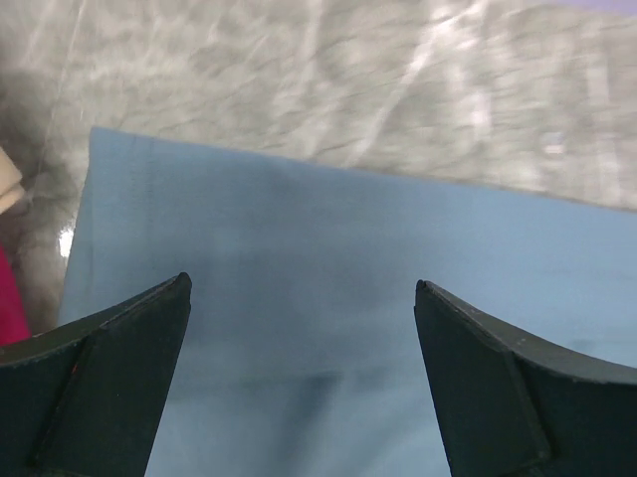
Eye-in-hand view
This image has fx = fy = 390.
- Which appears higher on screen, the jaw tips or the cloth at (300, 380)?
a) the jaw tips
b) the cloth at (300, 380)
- a
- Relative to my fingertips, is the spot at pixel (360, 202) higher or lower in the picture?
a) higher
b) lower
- a
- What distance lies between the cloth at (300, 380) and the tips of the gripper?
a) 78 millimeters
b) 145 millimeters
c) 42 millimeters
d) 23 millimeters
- a
